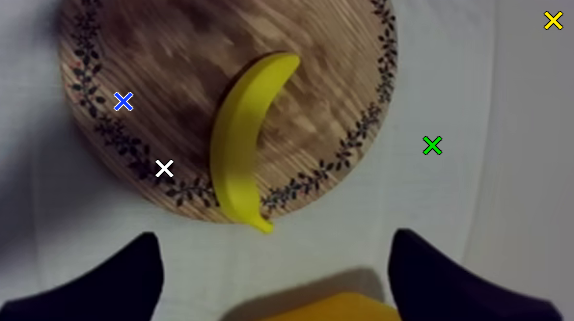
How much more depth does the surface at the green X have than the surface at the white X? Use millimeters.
146 millimetres

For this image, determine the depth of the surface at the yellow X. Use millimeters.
387 millimetres

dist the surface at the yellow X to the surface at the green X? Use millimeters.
256 millimetres

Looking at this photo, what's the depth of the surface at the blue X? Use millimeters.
246 millimetres

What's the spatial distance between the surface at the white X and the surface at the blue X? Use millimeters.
58 millimetres

